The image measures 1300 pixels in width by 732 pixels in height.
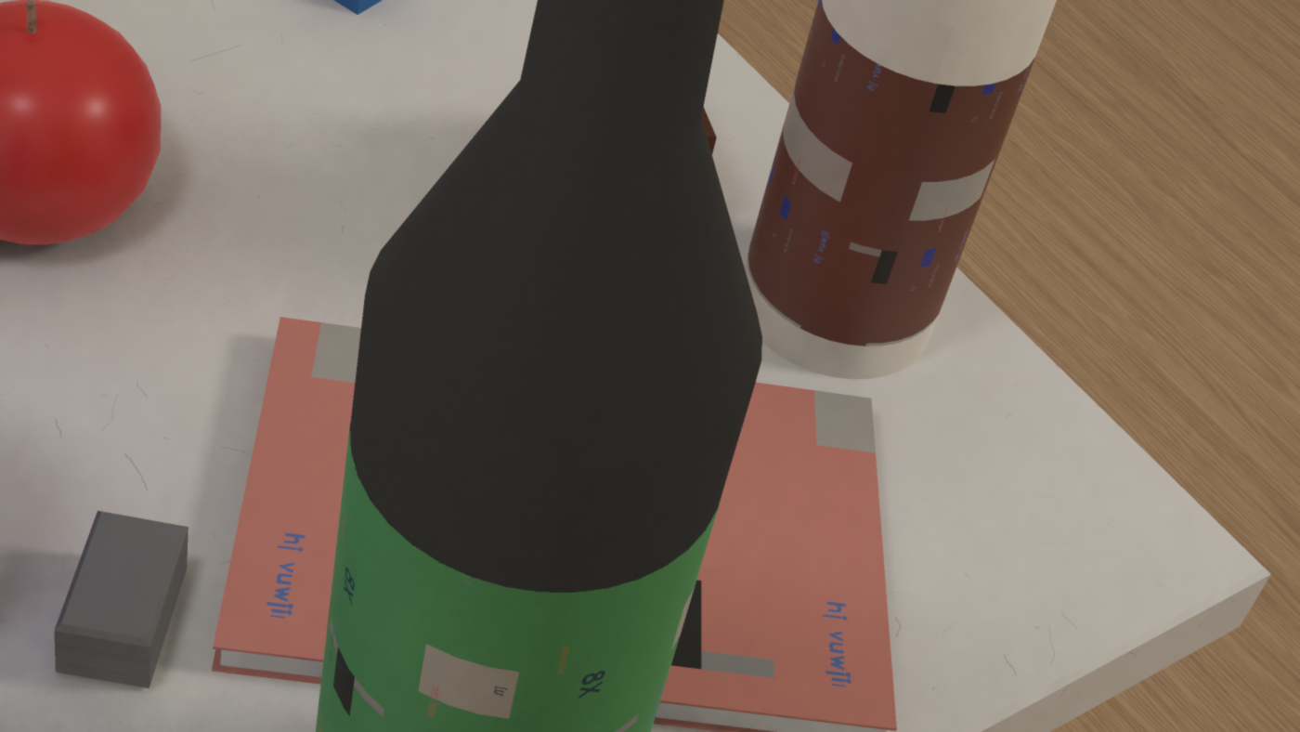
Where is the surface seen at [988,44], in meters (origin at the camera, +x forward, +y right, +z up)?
(0.587, 0.093, 0.088)

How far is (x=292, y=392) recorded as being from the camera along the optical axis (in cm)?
61.8

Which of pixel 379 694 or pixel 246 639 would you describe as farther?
pixel 246 639

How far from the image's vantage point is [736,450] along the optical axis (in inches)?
24.89

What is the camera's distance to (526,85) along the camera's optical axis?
360 millimetres

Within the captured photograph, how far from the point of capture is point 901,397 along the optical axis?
0.676 meters

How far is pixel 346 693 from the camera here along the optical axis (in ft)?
1.493

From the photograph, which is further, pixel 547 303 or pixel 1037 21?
pixel 1037 21

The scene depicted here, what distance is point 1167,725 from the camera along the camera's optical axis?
1561 millimetres

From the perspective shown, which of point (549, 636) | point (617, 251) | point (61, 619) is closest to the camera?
point (617, 251)

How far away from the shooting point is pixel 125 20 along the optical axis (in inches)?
29.15

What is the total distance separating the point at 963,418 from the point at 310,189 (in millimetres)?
223

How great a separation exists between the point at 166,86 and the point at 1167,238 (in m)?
1.400

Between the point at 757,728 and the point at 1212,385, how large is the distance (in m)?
1.339

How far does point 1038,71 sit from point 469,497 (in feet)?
5.918

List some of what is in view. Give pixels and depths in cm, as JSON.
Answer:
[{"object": "block", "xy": [121, 599], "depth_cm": 54.4}]

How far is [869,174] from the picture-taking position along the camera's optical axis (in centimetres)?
62.1

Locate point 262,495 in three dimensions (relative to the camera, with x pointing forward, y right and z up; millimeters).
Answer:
(589, -107, -36)
